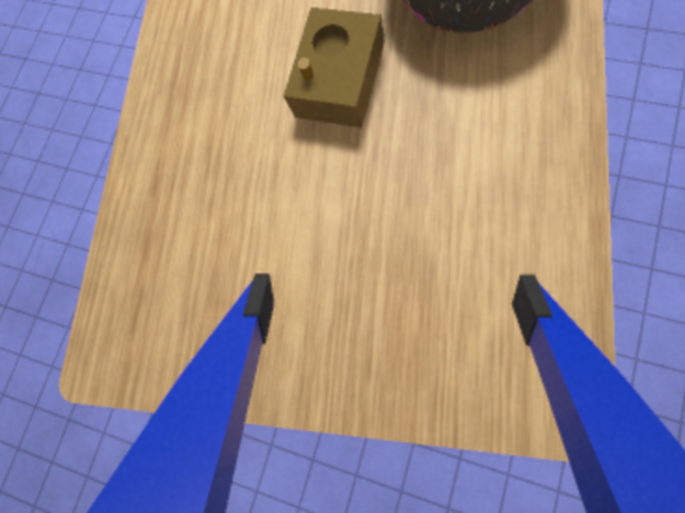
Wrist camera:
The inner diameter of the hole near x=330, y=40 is 2.9 cm.
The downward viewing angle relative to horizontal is 73°.
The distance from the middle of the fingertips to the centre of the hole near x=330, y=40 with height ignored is 22.5 cm.
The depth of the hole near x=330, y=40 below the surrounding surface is 1.0 cm.
